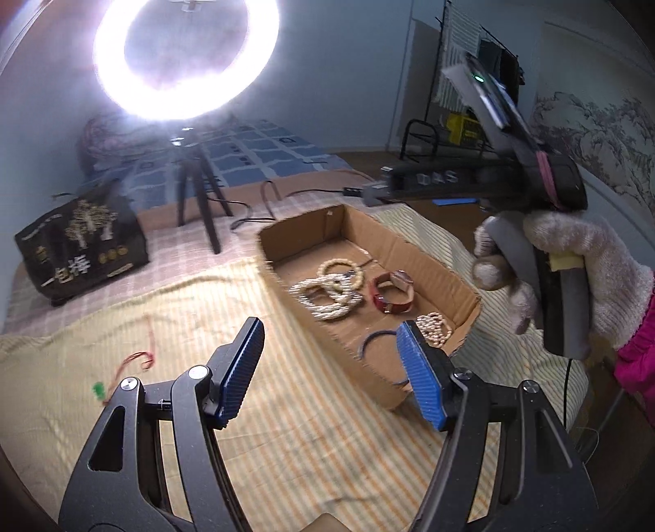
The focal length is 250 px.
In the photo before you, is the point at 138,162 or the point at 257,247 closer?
the point at 257,247

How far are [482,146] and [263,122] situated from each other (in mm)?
2176

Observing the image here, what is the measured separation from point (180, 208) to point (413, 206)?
3.891 feet

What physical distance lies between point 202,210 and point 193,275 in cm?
10.9

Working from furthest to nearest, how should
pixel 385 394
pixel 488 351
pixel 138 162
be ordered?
1. pixel 138 162
2. pixel 488 351
3. pixel 385 394

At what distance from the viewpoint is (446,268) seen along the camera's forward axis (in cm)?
29.8

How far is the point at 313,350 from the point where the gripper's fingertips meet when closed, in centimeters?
15.1

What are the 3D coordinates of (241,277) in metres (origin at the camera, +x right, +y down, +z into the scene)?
(-0.119, 0.027, 0.334)

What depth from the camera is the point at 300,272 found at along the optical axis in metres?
0.350

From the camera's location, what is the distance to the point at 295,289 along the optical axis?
0.303 metres

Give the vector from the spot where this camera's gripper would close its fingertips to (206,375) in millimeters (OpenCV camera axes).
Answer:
(-40, 5, -60)

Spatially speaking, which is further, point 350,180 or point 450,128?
point 450,128

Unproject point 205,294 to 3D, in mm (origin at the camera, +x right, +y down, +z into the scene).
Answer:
(-162, 49, 303)

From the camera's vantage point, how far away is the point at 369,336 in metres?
0.276

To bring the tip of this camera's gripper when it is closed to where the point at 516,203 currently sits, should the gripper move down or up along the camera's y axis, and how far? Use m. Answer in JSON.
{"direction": "up", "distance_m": 0.066}

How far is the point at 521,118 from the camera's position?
9.6 cm

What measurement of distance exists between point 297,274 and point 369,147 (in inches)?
78.21

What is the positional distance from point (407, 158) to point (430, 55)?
1.093 meters

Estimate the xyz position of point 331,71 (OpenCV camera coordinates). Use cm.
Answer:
(2.9, -132.1, 142.7)

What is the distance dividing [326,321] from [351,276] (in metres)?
0.084

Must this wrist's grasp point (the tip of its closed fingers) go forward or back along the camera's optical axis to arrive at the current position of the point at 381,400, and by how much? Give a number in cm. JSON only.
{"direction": "forward", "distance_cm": 8.0}

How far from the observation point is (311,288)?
32.1 centimetres

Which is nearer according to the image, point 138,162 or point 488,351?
point 488,351

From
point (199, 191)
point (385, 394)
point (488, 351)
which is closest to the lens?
point (385, 394)

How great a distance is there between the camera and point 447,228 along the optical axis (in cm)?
115.9

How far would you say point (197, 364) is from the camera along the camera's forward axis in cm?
23.2

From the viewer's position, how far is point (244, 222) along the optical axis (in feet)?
1.464
